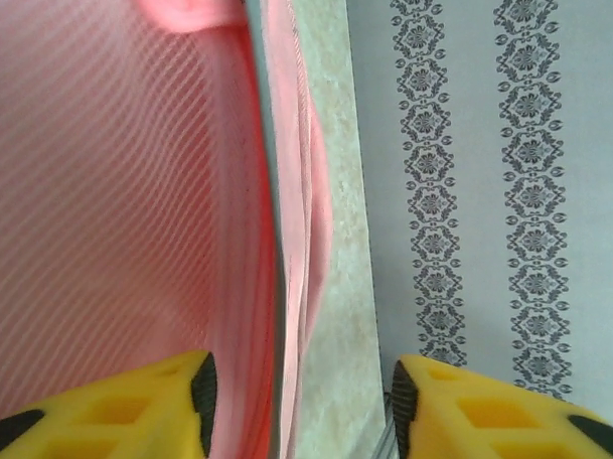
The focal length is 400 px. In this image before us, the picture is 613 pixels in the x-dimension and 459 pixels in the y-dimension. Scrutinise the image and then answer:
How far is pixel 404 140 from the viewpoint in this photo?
1.933 ft

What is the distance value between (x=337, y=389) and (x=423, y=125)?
37.9cm

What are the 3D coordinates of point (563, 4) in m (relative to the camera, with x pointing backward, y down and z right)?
(-0.478, -0.273, 0.311)

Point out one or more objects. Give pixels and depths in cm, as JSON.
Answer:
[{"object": "patterned wall", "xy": [469, 185], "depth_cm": 55.9}]

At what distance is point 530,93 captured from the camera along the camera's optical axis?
0.508m

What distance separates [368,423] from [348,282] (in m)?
0.197

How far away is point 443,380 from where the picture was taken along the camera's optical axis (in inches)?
3.05

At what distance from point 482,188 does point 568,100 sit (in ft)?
0.477

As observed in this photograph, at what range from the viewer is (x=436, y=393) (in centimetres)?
7.2

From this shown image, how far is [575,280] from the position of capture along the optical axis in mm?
520

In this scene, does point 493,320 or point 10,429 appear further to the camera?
point 493,320

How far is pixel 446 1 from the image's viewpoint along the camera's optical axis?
535 millimetres

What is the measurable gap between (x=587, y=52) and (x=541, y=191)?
17.2 cm

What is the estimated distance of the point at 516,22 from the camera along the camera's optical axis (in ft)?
1.650

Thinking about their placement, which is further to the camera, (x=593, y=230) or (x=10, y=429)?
(x=593, y=230)

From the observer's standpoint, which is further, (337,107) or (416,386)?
(337,107)

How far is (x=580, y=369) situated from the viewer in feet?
1.756

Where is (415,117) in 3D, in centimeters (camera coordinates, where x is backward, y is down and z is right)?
(-57.7, -16.3, 15.8)
